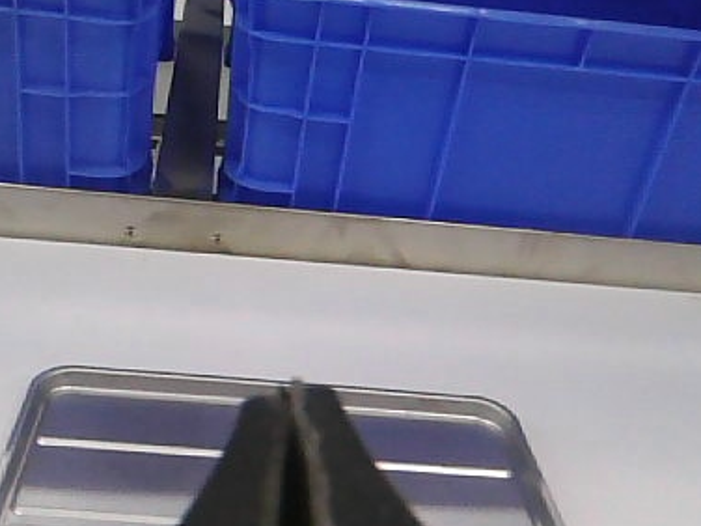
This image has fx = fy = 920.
How far past the fingertips, in the pointing direction, is the tray seen at (112, 450)?
24.7cm.

Could you tell me how far to the left or right the tray seen at (112, 450) is from the fingers?
7.7cm to the left.

